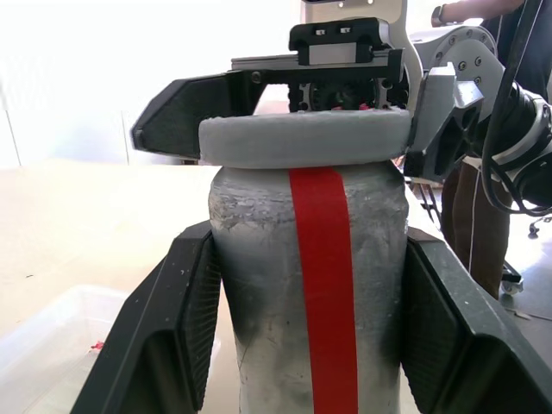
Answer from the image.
The nearer to the camera, of point <443, 63> and point <239, 159>, is point <239, 159>.
The distance from the camera to point <401, 186> is 72 mm.
In camera coordinates, point <398, 238> has a depth of 72 mm.
The distance of point <325, 331> from point <443, 63> is about 201 mm.
The depth of point <325, 331> is 71 mm.
The scene depth at point <352, 281> is 69 mm.
In this image, the depth of point <154, 113> is roughly 89 mm.
A straight line from point <401, 186> to point <352, 281> would be 23 mm long.
